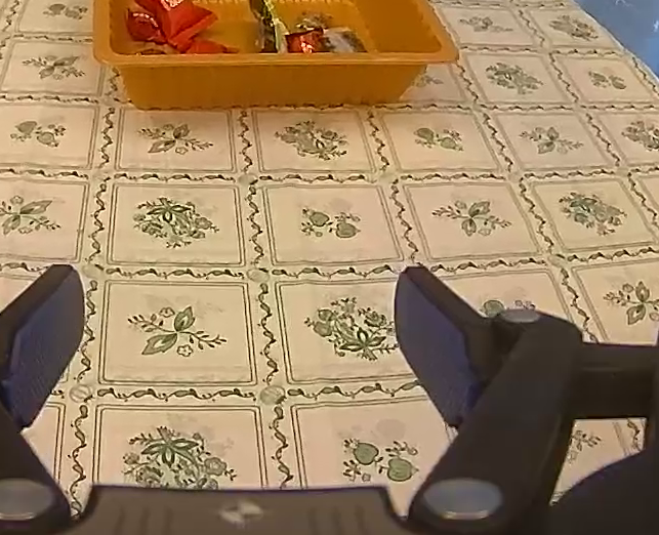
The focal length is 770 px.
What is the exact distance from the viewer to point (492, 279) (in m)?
0.490

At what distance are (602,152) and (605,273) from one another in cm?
14.0

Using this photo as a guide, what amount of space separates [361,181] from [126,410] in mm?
240

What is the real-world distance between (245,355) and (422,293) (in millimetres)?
305

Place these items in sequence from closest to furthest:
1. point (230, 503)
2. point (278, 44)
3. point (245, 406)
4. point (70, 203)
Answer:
point (230, 503) < point (245, 406) < point (70, 203) < point (278, 44)

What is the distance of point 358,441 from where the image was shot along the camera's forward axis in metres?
0.396

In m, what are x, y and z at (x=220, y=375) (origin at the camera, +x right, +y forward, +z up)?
(-0.057, 0.411, -0.059)

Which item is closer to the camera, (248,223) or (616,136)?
(248,223)

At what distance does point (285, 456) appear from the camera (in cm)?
38.4

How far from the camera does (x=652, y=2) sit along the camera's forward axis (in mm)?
1081

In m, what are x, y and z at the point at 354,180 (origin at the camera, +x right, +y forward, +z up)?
(0.017, 0.536, 0.061)

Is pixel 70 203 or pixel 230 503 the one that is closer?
pixel 230 503

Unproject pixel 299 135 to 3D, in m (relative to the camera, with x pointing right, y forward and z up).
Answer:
(-0.022, 0.562, 0.097)

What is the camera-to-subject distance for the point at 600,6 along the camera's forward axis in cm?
113.3

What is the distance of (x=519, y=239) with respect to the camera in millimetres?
519

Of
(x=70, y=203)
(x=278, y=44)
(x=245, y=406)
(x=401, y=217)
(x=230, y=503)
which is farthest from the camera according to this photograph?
(x=278, y=44)

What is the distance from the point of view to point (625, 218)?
21.47 inches

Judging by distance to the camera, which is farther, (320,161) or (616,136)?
(616,136)

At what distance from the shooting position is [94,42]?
0.499m

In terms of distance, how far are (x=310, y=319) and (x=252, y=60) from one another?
18.9 centimetres

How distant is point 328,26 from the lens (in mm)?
664

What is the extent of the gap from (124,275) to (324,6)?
0.369 meters

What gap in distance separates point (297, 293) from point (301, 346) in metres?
0.040
